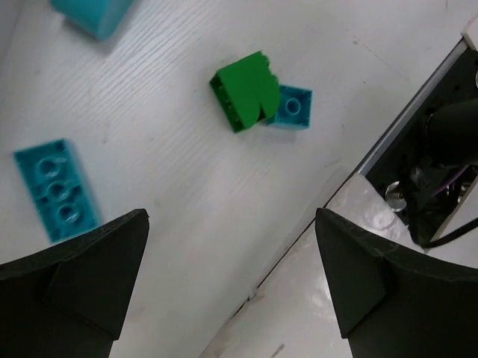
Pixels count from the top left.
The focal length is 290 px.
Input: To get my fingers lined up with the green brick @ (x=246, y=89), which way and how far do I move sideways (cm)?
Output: 1.0 cm to the right
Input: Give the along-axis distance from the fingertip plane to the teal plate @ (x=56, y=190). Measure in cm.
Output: Roughly 3.6 cm
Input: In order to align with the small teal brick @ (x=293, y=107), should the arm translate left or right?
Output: Right
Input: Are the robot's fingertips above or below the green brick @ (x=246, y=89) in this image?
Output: Below
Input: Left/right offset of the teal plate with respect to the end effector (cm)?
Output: 11.7 cm to the left
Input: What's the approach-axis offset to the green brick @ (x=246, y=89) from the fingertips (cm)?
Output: Roughly 10.6 cm
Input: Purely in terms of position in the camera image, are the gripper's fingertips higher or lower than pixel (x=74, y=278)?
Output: Higher
